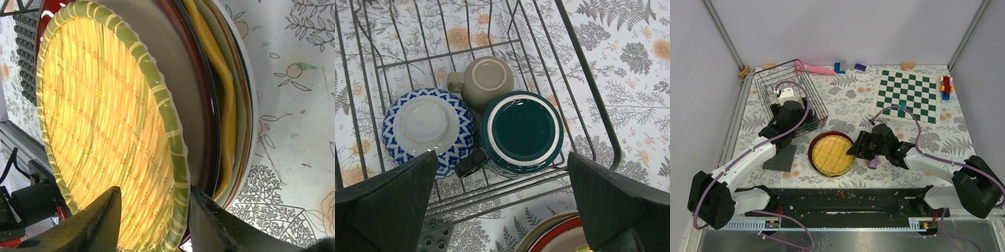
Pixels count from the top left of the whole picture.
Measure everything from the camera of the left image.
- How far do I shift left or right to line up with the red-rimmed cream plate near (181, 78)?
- 0.5 inches to the right
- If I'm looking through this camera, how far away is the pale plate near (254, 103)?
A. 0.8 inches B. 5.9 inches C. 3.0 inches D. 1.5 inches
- B. 5.9 inches
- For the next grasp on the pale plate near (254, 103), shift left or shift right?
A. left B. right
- B. right
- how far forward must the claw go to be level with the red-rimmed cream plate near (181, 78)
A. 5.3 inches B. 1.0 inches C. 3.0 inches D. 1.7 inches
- B. 1.0 inches
